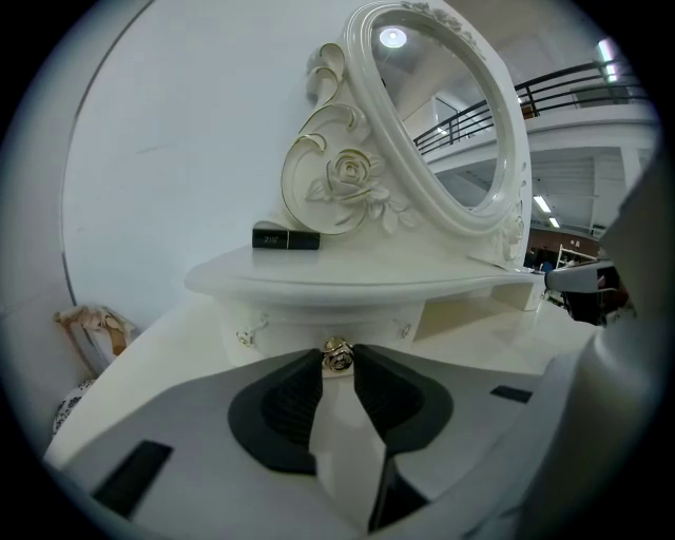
the shelf near (x=348, y=281) depth value - 9.0 centimetres
the spot at (x=320, y=182) distance from lens - 17.5 centimetres
lens-to-spot at (x=328, y=126) distance - 16.3 centimetres
